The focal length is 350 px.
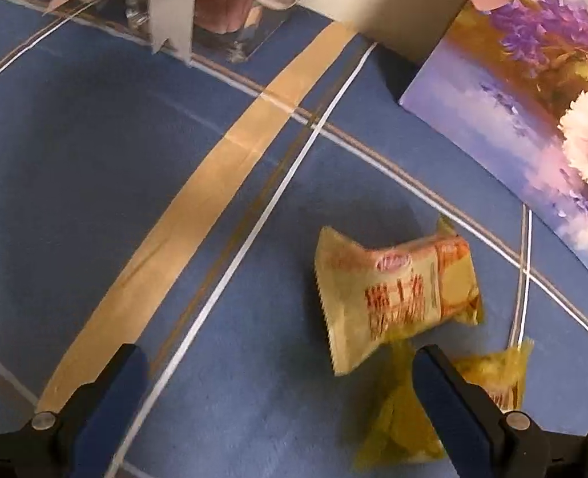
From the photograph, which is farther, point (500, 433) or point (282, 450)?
point (282, 450)

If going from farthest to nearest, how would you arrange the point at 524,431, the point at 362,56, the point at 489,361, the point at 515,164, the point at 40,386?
the point at 362,56 > the point at 515,164 > the point at 489,361 > the point at 40,386 > the point at 524,431

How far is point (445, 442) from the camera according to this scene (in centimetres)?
7.9

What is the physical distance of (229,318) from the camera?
0.518ft

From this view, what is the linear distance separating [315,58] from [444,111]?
111 mm

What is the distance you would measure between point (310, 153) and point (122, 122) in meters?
0.116

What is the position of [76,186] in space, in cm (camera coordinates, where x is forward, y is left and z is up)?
(15.9, 11.5, 2.9)

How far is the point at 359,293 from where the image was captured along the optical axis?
15.0cm

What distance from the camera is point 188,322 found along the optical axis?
0.498 feet

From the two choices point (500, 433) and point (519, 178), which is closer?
point (500, 433)

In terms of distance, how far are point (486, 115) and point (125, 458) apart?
1.040 ft

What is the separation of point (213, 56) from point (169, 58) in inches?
1.25

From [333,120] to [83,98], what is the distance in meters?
0.167

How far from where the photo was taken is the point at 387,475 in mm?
148

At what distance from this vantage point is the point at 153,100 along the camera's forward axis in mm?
194

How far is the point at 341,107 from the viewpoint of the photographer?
238 mm

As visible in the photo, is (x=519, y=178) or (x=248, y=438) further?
(x=519, y=178)

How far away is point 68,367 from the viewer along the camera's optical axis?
0.412ft

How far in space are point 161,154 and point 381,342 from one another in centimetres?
15.0

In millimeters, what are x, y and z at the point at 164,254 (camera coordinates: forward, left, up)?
(160, 62, -7)

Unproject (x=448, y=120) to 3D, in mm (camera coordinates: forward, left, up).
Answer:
(250, -124, 95)

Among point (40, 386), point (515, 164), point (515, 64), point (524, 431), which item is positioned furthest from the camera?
point (515, 164)

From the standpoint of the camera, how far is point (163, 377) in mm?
138
